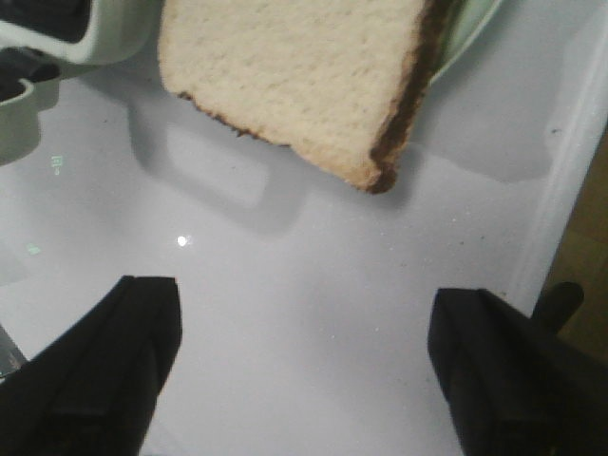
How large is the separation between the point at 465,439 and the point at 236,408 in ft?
0.874

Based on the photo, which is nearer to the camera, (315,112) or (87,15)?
(315,112)

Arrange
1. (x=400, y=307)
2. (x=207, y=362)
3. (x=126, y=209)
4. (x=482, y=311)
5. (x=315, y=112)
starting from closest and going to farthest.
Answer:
1. (x=482, y=311)
2. (x=315, y=112)
3. (x=400, y=307)
4. (x=207, y=362)
5. (x=126, y=209)

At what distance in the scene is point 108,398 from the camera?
70mm

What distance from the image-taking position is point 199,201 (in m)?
0.297

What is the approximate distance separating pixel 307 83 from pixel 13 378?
0.125m

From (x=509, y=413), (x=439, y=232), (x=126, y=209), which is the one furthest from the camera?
(x=126, y=209)

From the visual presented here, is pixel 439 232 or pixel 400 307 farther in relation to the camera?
pixel 400 307

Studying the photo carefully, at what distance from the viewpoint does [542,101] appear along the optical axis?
153 millimetres

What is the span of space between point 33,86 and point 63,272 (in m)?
0.305

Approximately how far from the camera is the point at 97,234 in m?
0.406

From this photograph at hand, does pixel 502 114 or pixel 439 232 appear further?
pixel 439 232

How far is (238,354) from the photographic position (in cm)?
30.3

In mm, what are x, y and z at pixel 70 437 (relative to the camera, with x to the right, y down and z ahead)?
(-34, 33, 68)

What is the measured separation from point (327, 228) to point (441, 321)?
132 millimetres

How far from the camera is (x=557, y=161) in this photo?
0.154 m

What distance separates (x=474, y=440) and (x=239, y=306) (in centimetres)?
22.5

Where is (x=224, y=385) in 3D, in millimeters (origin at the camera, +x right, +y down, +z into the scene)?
(-55, 122, 322)

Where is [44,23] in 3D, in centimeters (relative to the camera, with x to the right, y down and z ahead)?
(-14.4, -10.1, 25.9)

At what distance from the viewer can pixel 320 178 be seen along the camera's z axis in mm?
226

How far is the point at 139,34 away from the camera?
0.245 meters

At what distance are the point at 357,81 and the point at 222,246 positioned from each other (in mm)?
168

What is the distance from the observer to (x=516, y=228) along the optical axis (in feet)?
0.551
